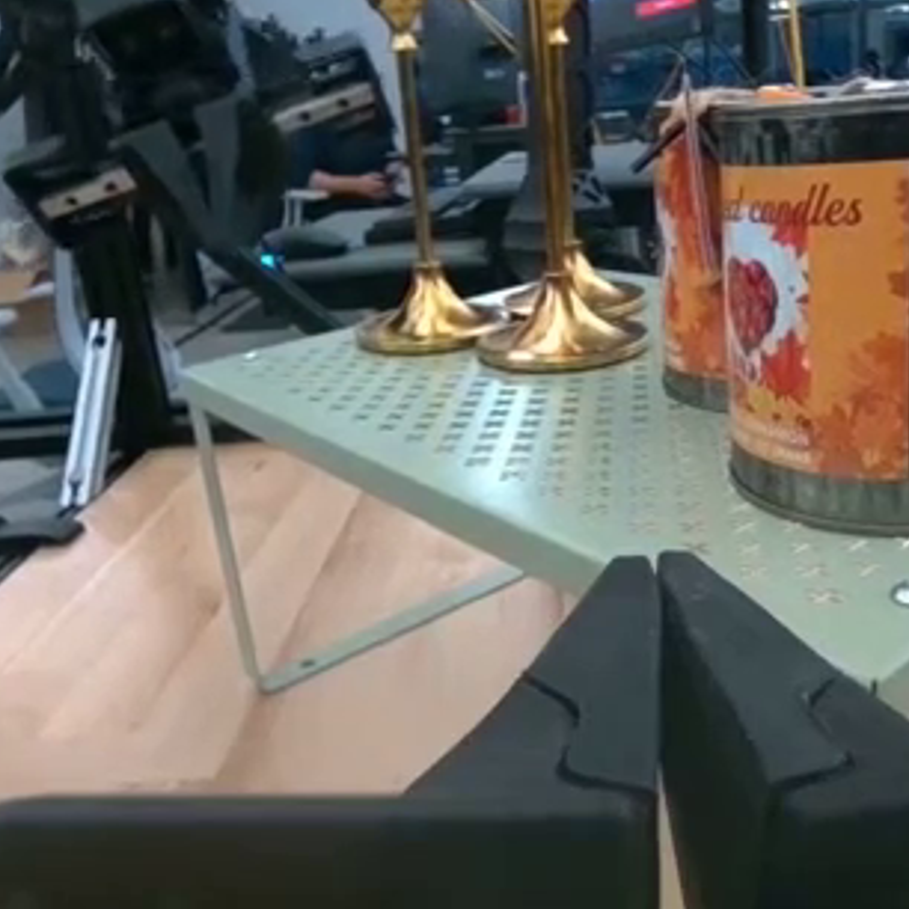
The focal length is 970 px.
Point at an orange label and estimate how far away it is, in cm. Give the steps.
Pixel: (818, 218)
Opposite edges: (818, 167), (818, 473)
Size in the image = 473 - 167 = 306 px
Physical size ≈ 5.8 cm
Depth = focal length × physical size / size in the image = 970 × 5.8 / 306 = 18.4 cm
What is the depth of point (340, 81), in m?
0.48
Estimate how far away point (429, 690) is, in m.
0.43
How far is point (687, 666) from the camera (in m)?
0.08
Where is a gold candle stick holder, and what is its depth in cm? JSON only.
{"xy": [435, 325], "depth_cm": 39.4}
